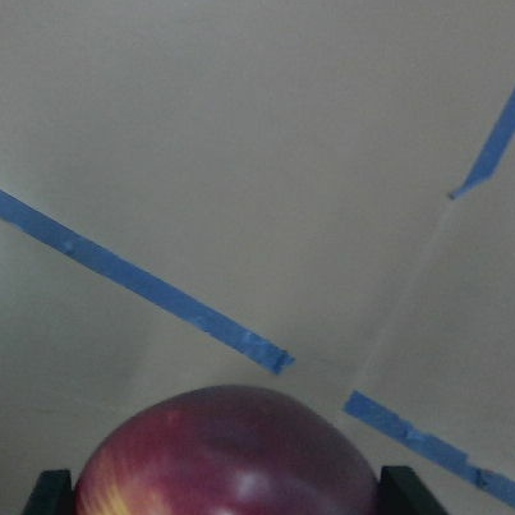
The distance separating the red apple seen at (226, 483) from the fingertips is 2.6 cm.
